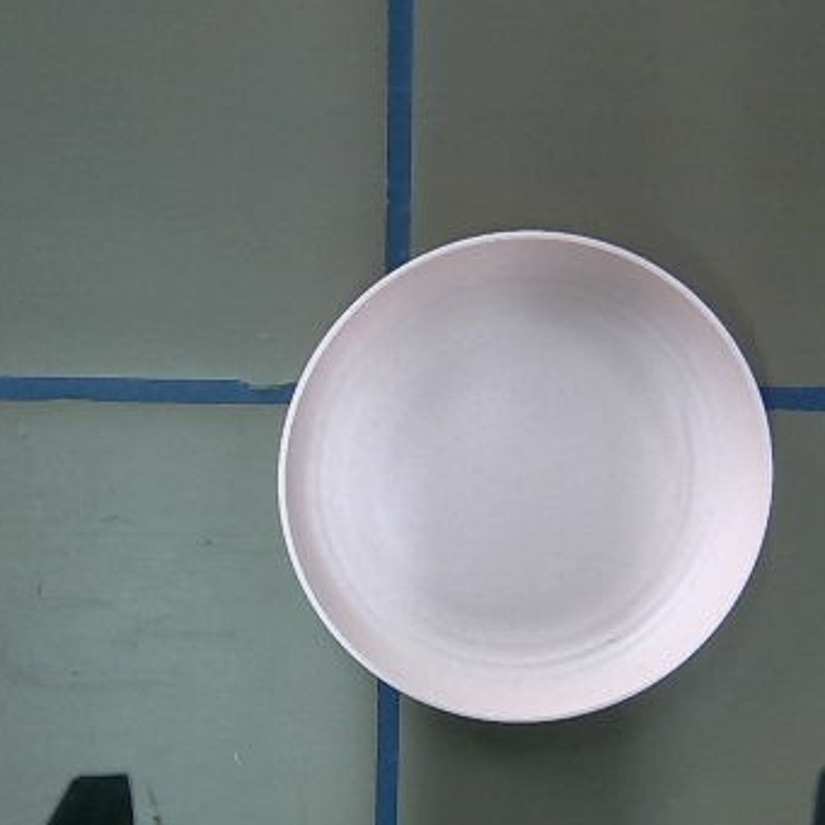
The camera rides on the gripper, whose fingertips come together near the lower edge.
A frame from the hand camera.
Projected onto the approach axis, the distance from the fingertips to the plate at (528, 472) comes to 0.318 meters.
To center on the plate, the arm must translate right.
